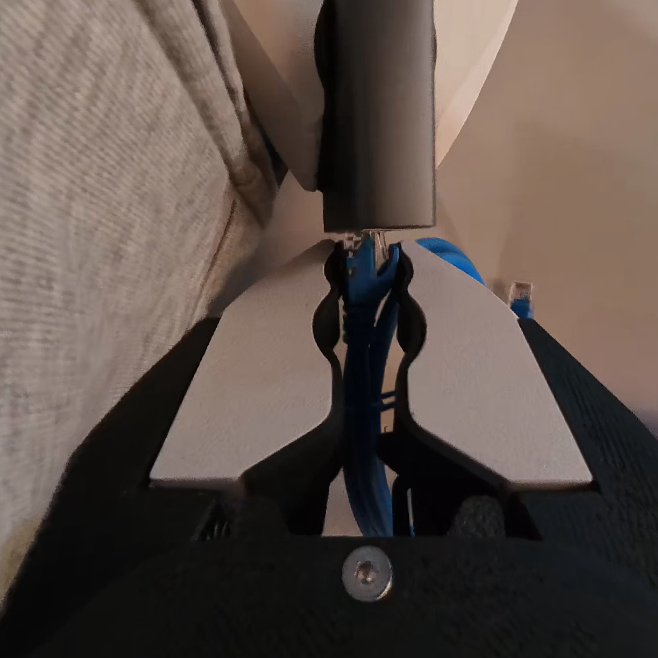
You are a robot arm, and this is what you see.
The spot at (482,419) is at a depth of 7.3 cm.
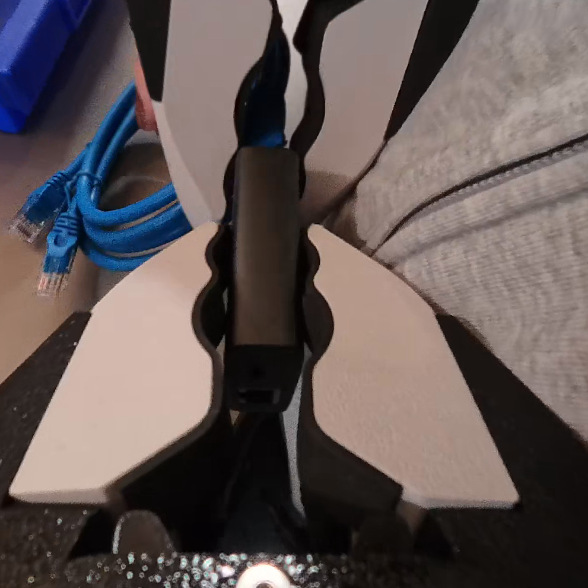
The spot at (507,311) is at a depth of 9.2 cm.
